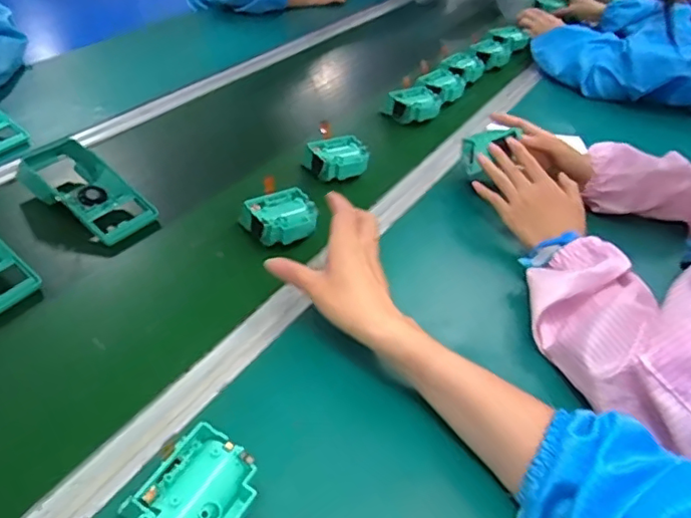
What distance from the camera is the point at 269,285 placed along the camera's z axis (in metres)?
0.617

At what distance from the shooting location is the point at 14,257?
58.4 centimetres

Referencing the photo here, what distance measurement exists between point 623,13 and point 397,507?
4.547 ft

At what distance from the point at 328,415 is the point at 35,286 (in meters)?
0.332

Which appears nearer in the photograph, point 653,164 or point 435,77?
point 653,164

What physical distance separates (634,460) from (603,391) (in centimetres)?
12.3

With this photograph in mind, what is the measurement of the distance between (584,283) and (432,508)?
0.832 feet

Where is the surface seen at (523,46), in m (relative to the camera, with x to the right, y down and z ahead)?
(0.381, -0.463, 1.274)

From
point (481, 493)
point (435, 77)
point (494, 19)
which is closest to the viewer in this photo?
point (481, 493)

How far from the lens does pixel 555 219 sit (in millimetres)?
681

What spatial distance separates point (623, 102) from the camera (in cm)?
113.1

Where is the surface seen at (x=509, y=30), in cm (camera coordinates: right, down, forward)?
(36.7, -51.8, 131.9)

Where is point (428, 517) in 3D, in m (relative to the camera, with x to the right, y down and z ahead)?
(0.060, 0.192, 0.456)

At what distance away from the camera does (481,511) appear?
460 millimetres

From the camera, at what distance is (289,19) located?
1.462 m

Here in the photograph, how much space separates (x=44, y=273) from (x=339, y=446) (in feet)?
1.177

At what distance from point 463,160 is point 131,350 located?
0.489 meters

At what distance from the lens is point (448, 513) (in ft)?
1.504

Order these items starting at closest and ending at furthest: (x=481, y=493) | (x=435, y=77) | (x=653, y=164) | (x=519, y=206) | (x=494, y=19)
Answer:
(x=481, y=493) < (x=519, y=206) < (x=653, y=164) < (x=435, y=77) < (x=494, y=19)

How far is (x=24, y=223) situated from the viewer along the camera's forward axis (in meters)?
0.632

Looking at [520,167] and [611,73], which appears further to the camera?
[611,73]

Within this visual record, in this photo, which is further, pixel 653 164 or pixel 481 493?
pixel 653 164

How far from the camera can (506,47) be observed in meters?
1.258
